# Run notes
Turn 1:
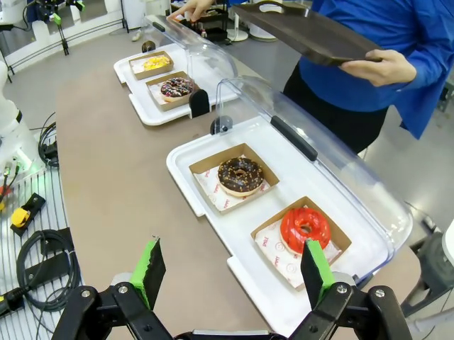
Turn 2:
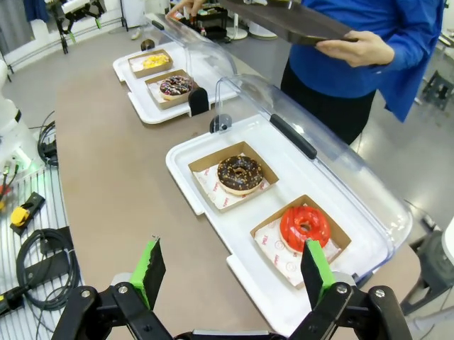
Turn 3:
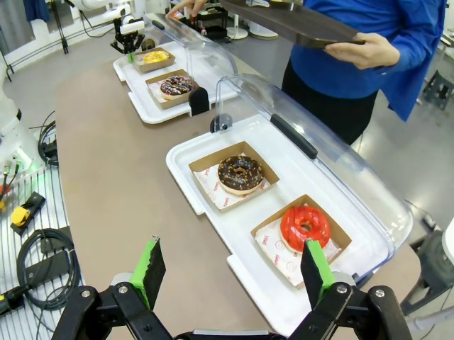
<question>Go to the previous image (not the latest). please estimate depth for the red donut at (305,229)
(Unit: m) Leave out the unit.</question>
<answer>0.442</answer>
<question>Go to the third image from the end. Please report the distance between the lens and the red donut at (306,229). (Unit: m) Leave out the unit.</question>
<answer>0.444</answer>
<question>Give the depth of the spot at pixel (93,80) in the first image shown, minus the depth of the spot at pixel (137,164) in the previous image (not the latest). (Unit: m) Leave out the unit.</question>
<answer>0.253</answer>
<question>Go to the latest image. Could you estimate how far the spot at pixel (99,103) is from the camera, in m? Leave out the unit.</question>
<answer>0.723</answer>
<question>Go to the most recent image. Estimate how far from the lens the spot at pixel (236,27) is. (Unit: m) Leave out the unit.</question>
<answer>3.046</answer>
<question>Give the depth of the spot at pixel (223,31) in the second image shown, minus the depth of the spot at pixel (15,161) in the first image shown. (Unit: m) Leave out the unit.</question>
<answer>2.265</answer>
